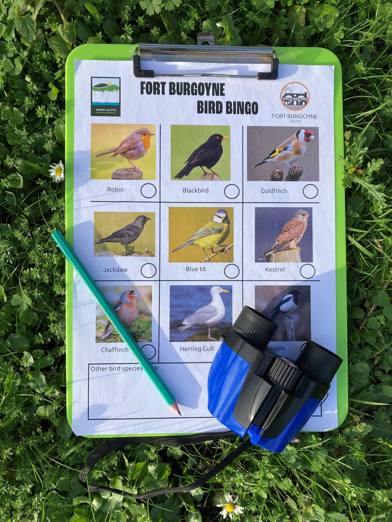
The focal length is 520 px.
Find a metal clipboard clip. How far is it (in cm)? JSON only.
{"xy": [205, 57], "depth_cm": 41.3}
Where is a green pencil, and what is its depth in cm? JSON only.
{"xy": [116, 321], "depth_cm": 40.4}
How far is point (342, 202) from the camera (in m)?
0.42
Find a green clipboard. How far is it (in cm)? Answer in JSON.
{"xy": [338, 151], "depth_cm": 42.1}
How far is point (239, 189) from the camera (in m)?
0.42
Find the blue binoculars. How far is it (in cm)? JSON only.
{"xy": [266, 383], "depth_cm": 36.8}
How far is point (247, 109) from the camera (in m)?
0.42
